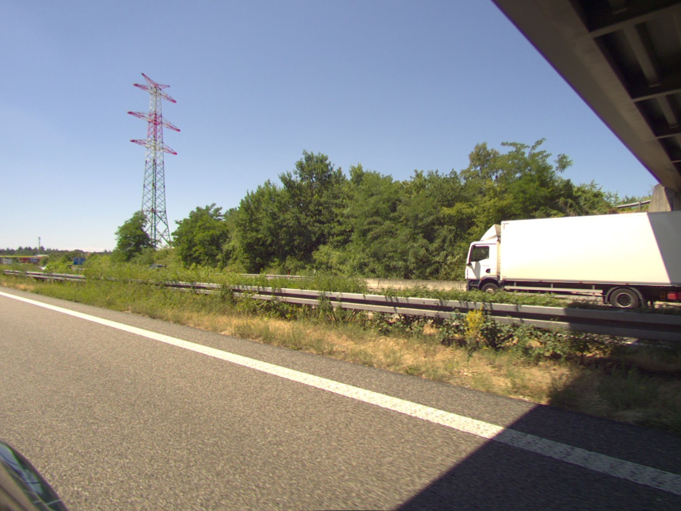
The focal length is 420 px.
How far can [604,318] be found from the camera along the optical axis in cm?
535

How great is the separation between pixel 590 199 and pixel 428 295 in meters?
31.7

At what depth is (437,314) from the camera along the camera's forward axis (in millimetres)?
7032

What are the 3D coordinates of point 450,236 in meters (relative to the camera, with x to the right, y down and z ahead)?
(8.54, -1.44, 32.72)

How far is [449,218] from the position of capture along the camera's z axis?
34268 mm

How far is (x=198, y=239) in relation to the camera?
57.2m

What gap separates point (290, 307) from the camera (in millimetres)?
9531

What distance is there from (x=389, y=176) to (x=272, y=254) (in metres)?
17.4

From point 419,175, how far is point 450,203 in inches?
168

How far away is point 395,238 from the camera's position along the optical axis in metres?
35.4

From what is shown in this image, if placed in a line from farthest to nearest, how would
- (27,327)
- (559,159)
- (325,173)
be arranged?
(325,173) → (559,159) → (27,327)

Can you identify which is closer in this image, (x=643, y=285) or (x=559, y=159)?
(x=643, y=285)

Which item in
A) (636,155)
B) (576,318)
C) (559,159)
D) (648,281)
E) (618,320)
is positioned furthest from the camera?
(559,159)

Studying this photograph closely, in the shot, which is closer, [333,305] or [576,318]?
[576,318]

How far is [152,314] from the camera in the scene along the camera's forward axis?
11374mm

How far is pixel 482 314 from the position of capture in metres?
6.44

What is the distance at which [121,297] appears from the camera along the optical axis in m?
14.3

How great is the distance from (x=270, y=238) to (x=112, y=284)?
30454 millimetres

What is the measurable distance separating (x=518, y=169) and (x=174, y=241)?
49958 millimetres

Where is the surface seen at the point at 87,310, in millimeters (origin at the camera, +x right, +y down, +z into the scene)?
(-7595, 1614, 13068)

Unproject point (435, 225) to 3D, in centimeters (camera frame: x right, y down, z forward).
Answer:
(763, -236, 3372)

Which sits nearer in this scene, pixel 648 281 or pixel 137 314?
pixel 137 314

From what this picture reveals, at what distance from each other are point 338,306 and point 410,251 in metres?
25.2
